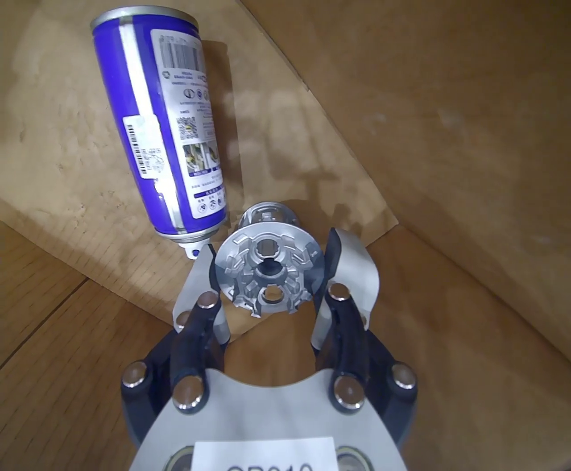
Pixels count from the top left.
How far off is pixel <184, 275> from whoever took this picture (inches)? 7.2 in
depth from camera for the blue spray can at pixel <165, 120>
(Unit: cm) 9.2 cm
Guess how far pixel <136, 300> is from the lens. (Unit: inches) 7.6 in
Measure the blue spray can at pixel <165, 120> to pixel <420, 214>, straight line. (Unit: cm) 13.2 cm
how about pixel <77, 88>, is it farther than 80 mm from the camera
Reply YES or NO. YES
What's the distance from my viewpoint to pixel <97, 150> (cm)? 13.3 cm
